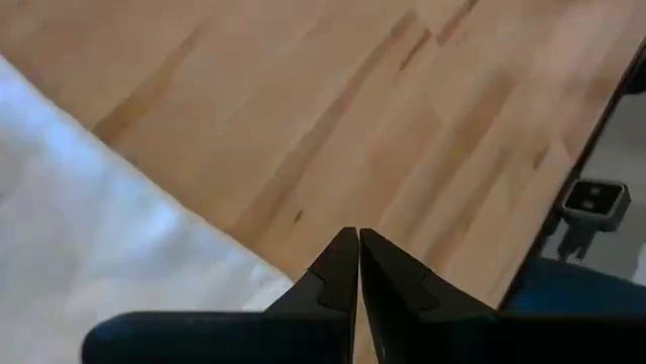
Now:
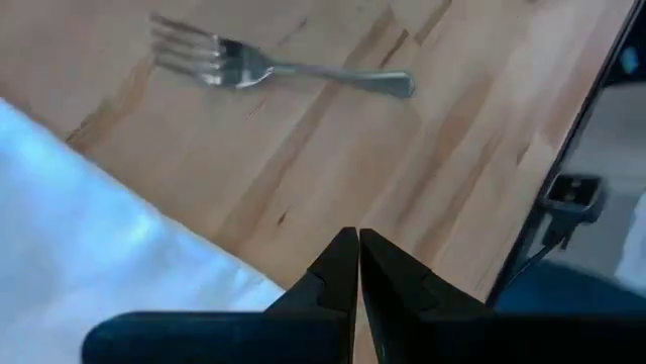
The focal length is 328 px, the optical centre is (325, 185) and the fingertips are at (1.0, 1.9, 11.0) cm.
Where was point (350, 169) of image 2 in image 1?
[367, 168]
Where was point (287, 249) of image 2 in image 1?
[302, 246]
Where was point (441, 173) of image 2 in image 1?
[456, 177]
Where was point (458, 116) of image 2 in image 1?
[477, 119]
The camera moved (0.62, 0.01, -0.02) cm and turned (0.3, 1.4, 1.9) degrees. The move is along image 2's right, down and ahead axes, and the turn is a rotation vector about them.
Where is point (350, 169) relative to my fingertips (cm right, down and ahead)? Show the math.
Match in image 1: (367, 168)
Lens distortion: small
Without the rotation = (367, 168) rotated by (-0.3, -1.4, -1.9) degrees = (358, 169)
Parallax in x = 358 - 350 = 8 px, too small to triangulate
Depth by eye ≈ 24.7 cm
Right of the camera = (x - centre x) · depth / focal length = (350 - 325) · 24.7 / 328 = 1.9 cm
Down from the camera = (y - centre y) · depth / focal length = (169 - 185) · 24.7 / 328 = -1.2 cm
Offset = (right, down, depth) - fingertips = (1.9, -1.2, 24.7) - (1.0, 1.9, 11.0) = (0.9, -3.1, 13.7) cm
Between the fingers? no
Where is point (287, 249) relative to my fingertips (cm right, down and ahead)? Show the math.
Match in image 1: (302, 246)
Lens distortion: small
Without the rotation = (302, 246) rotated by (-0.3, -1.4, -1.9) degrees = (296, 249)
Parallax in x = 296 - 287 = 9 px, too small to triangulate
Depth by eye ≈ 22.7 cm
Right of the camera = (x - centre x) · depth / focal length = (287 - 325) · 22.7 / 328 = -2.6 cm
Down from the camera = (y - centre y) · depth / focal length = (249 - 185) · 22.7 / 328 = 4.4 cm
Offset = (right, down, depth) - fingertips = (-2.6, 4.4, 22.7) - (1.0, 1.9, 11.0) = (-3.6, 2.5, 11.7) cm
Between the fingers? no
